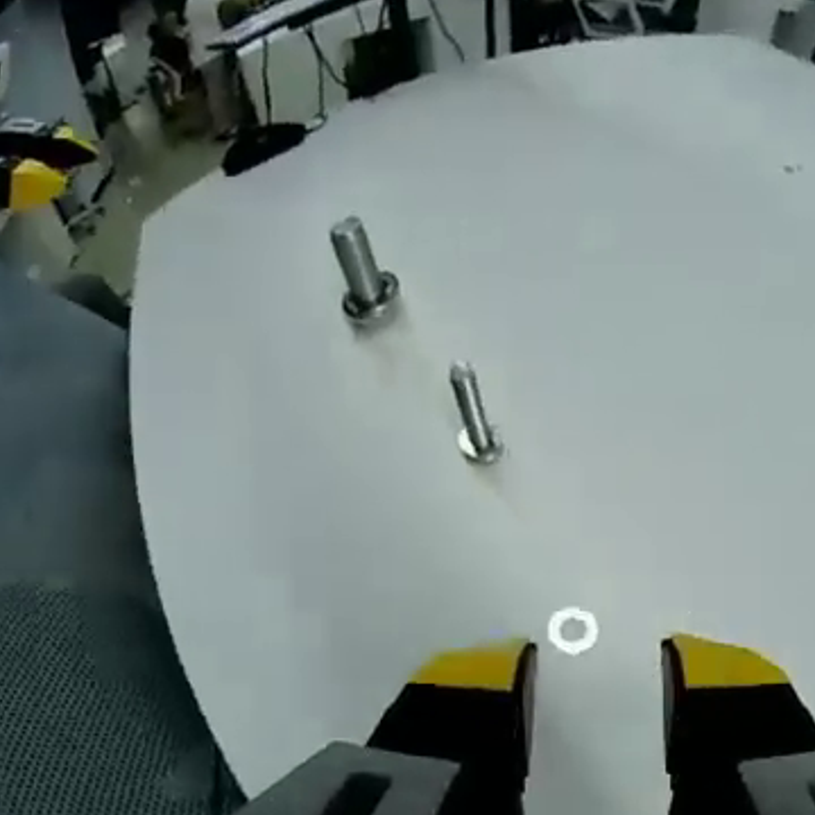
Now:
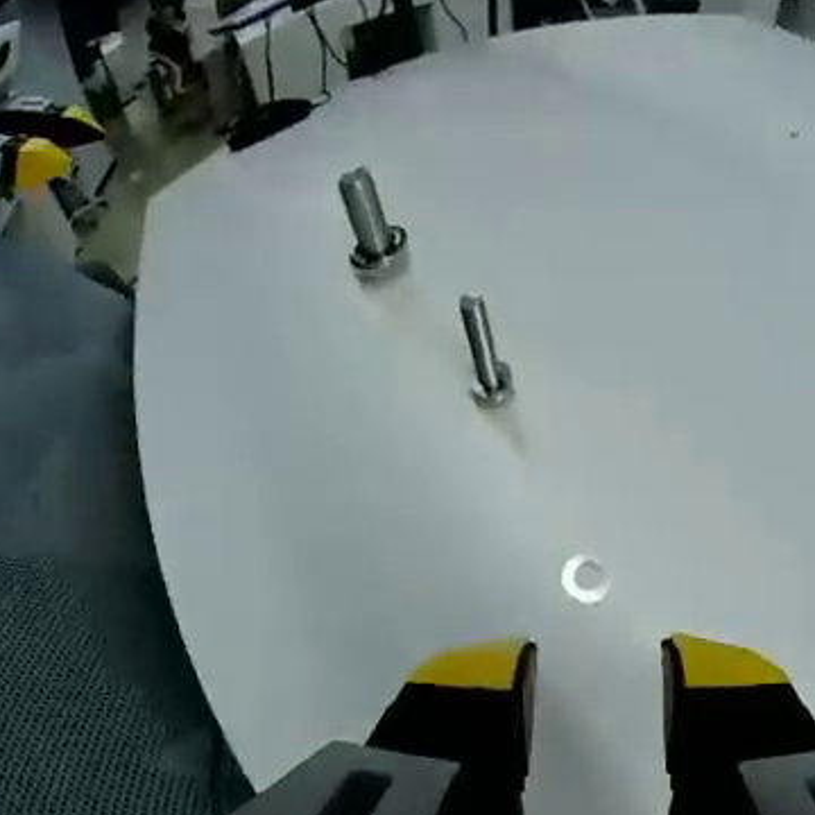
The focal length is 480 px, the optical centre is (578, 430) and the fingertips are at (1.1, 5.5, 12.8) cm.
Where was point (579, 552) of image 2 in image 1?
[567, 605]
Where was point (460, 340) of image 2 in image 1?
[451, 403]
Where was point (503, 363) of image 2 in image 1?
[494, 425]
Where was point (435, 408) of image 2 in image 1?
[426, 464]
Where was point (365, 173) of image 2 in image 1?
[357, 223]
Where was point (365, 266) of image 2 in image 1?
[357, 313]
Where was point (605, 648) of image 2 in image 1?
[596, 676]
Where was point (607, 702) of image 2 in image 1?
[599, 729]
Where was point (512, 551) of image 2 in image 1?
[503, 601]
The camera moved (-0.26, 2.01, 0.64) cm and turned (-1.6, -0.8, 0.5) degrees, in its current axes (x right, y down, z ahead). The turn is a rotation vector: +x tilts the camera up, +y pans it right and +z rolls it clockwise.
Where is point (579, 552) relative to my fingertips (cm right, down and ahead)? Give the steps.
Same point in image 1: (567, 605)
Lens distortion: too large to triangulate
Estimated depth ≈ 18.2 cm
Right of the camera = (x - centre x) × depth / focal length = (579 - 578) × 18.2 / 480 = 0.0 cm
Down from the camera = (y - centre y) × depth / focal length = (552 - 430) × 18.2 / 480 = 4.6 cm
Offset = (right, down, depth) - fingertips = (0.0, 4.6, 18.2) - (1.1, 5.5, 12.8) = (-1.1, -0.9, 5.4) cm
Would the fingertips close on that exact spot? no
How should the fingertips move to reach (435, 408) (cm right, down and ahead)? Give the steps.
Same point in image 1: (426, 464)
Lens distortion: small
Without the rotation = (426, 464) rotated by (1.6, 0.8, -0.5) degrees = (434, 452)
Shift in y = 452 - 408 = 44 px
Pixels from centre = 452 - 430 = 22 px
Depth = (focal length × move down - pixels from centre × move ahead) / shift = (480 × 2.01 - 22 × 0.64) / 44 = (964.8 - 14.08) / 44 = 950.72 / 44 = 21.6 cm
Right of the camera ≈ -6.6 cm
Down from the camera ≈ -1.0 cm
Offset = (right, down, depth) - fingertips = (-6.6, -1.0, 21.6) - (1.1, 5.5, 12.8) = (-7.7, -6.5, 8.8) cm
Would the fingertips close on that exact spot? no
